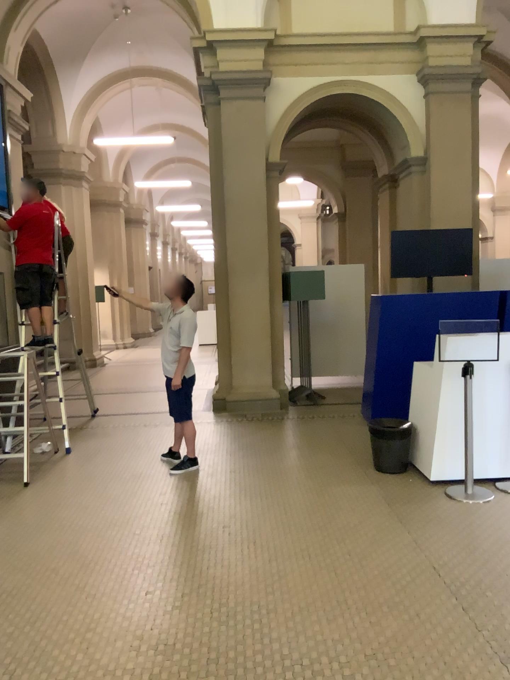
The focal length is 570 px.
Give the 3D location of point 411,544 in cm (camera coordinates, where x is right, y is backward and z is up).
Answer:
(93, -341, -124)

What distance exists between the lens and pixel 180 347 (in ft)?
16.0

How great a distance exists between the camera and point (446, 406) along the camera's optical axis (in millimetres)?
4258

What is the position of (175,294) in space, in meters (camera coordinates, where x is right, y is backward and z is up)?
(-0.69, -4.85, 0.37)

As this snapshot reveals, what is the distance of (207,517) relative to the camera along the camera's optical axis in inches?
154

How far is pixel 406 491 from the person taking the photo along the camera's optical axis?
170 inches

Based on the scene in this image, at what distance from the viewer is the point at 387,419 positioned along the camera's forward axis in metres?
4.84

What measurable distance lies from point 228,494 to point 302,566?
1.27 m

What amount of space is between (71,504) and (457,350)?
124 inches

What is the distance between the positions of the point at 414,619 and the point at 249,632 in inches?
30.5

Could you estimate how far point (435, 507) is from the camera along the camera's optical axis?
13.1 ft

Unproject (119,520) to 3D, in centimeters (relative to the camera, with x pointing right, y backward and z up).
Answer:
(-94, -392, -126)

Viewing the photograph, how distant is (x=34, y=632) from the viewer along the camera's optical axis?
2678 mm

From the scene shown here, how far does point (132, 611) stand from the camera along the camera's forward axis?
2814 millimetres

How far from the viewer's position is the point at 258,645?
2.51m

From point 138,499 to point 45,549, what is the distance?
2.94ft

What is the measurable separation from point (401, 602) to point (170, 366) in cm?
280
